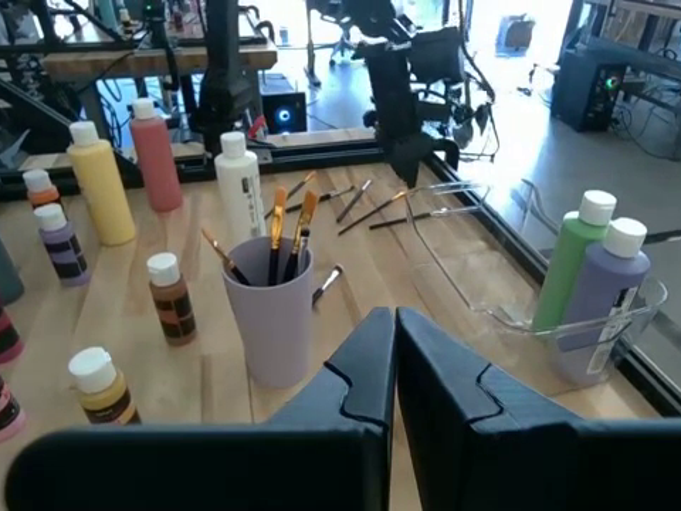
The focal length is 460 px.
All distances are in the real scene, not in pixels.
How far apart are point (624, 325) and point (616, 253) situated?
6.5 centimetres

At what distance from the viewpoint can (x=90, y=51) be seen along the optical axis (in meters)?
1.57

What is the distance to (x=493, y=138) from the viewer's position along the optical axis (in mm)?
2905

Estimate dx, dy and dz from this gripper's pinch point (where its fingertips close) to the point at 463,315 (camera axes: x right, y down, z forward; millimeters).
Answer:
(125, 51, 409)

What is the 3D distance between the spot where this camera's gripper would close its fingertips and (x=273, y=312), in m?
0.28

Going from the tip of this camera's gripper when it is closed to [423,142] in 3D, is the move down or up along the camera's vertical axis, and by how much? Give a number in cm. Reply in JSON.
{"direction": "up", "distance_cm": 17.4}

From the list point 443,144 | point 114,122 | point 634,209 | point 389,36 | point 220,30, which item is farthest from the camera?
point 634,209

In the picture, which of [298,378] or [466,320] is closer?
[298,378]

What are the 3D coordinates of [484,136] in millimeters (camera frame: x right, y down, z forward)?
(883, -726, 2773)

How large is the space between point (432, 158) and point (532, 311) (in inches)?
16.07

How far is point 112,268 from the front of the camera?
59.7 cm

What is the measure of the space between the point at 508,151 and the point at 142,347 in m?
2.96

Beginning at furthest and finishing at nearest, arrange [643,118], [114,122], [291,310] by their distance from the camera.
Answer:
1. [643,118]
2. [114,122]
3. [291,310]

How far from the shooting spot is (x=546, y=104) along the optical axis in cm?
379.1

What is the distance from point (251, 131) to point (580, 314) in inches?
25.52

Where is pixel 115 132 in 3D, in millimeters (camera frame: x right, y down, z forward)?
(-865, -474, 1792)

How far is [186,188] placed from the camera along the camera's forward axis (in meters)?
0.78

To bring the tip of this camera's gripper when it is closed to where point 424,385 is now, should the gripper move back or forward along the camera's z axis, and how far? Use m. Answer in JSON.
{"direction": "back", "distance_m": 0.030}

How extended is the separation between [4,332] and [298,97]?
85.14 inches

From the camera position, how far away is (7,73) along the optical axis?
156.8 centimetres

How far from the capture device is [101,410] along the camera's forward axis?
1.138 feet

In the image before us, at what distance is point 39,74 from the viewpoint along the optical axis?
62.99 inches

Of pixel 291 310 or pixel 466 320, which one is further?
pixel 466 320

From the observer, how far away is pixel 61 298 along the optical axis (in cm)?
54.8

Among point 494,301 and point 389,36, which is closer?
point 494,301

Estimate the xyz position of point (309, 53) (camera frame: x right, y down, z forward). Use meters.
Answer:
(-0.283, -1.902, 4.308)

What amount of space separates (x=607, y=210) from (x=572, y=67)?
3463 mm
